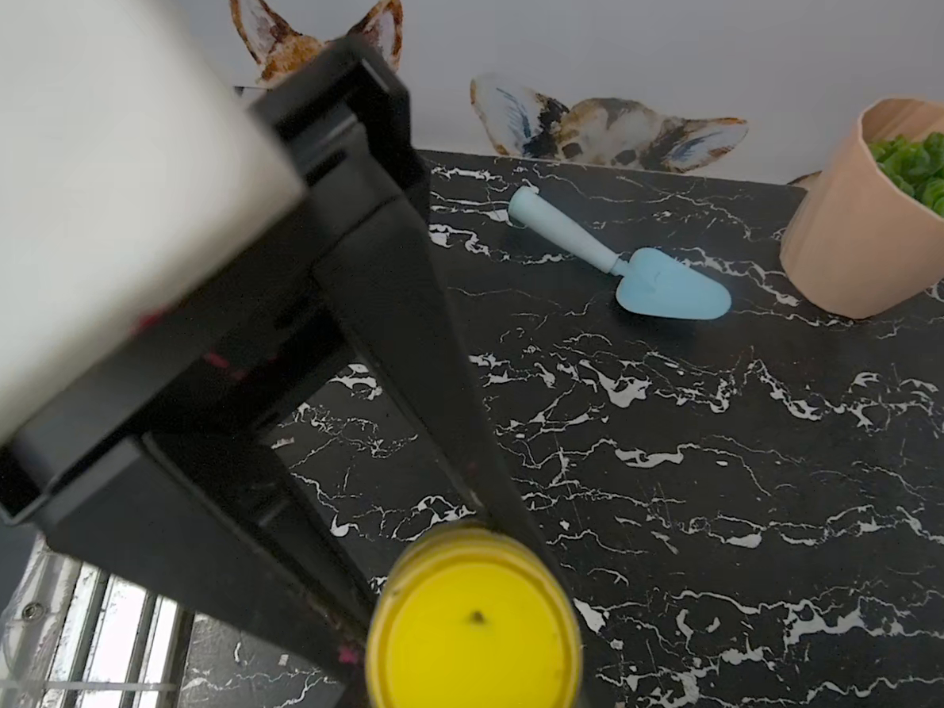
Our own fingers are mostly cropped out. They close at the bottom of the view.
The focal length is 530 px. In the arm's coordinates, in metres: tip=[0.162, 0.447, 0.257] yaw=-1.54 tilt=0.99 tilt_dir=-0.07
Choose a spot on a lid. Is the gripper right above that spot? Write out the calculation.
Lid: pixel (476, 651)
Where the gripper would land: (476, 694)
Gap right in the image: about -0.003 m
Gap up in the image: about 0.004 m
Image right, in the arm's axes = (cos(yaw), sin(yaw)) = (cos(-1.54), sin(-1.54)) = (0.031, -1.000)
Image up, in the arm's axes = (-sin(yaw), cos(yaw)) = (1.000, 0.031)
Move = gap right * image right + gap up * image up = -0.003 * (0.031, -1.000) + 0.004 * (1.000, 0.031) = (0.004, 0.003) m
Goal = tip + move = (0.162, 0.447) + (0.004, 0.003) = (0.166, 0.450) m
Distance to move = sqrt(0.004^2 + 0.003^2) = 0.005 m
Lined up (within 0.02 m)? 0.005 < 0.02, so yes
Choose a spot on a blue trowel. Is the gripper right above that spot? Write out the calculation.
Blue trowel: pixel (640, 272)
Where the gripper would land: (476, 694)
Gap right in the image: about 0.170 m
Gap up in the image: about 0.299 m
Image right, in the arm's axes = (cos(yaw), sin(yaw)) = (cos(-1.54), sin(-1.54)) = (0.031, -1.000)
Image up, in the arm's axes = (-sin(yaw), cos(yaw)) = (1.000, 0.031)
Move = gap right * image right + gap up * image up = 0.170 * (0.031, -1.000) + 0.299 * (1.000, 0.031) = (0.304, -0.161) m
Goal = tip + move = (0.162, 0.447) + (0.304, -0.161) = (0.466, 0.286) m
Distance to move = sqrt(0.304^2 + (-0.161)^2) = 0.344 m
Lined up (within 0.02 m)? 0.344 >= 0.02, so no
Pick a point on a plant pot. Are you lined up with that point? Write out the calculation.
Plant pot: pixel (904, 239)
Where the gripper would land: (476, 694)
Gap right in the image: about 0.327 m
Gap up in the image: about 0.272 m
Image right, in the arm's axes = (cos(yaw), sin(yaw)) = (cos(-1.54), sin(-1.54)) = (0.031, -1.000)
Image up, in the arm's axes = (-sin(yaw), cos(yaw)) = (1.000, 0.031)
Move = gap right * image right + gap up * image up = 0.327 * (0.031, -1.000) + 0.272 * (1.000, 0.031) = (0.282, -0.319) m
Goal = tip + move = (0.162, 0.447) + (0.282, -0.319) = (0.444, 0.128) m
Distance to move = sqrt(0.282^2 + (-0.319)^2) = 0.426 m
Lined up (within 0.02 m)? 0.426 >= 0.02, so no
